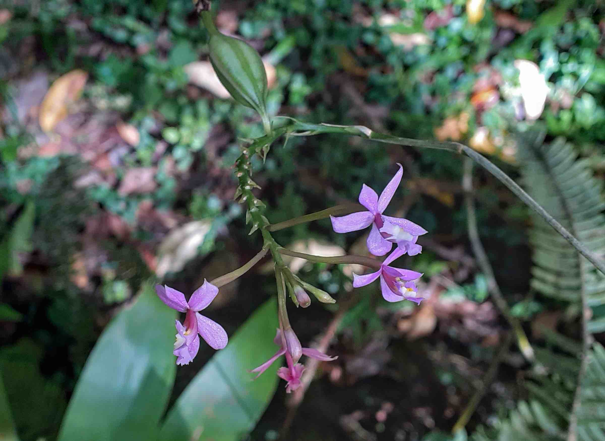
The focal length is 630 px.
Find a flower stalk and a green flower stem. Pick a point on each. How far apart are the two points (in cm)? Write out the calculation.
Flower stalk: at (316, 215), depth ≈ 16.6 cm
Green flower stem: at (334, 259), depth ≈ 16.4 cm
Difference in the image plane ≈ 1.2 cm
Depth difference = 16.6 - 16.4 = 0.2 cm
Distance = √(difference in the image plane² + depth difference²) = √(1.2² + 0.2²) = 1.2 cm
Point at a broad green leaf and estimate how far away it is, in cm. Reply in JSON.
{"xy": [229, 386], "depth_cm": 30.2}
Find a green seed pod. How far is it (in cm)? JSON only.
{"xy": [238, 69], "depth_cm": 19.1}
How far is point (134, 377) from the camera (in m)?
0.296
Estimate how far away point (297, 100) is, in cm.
45.2
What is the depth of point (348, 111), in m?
0.441
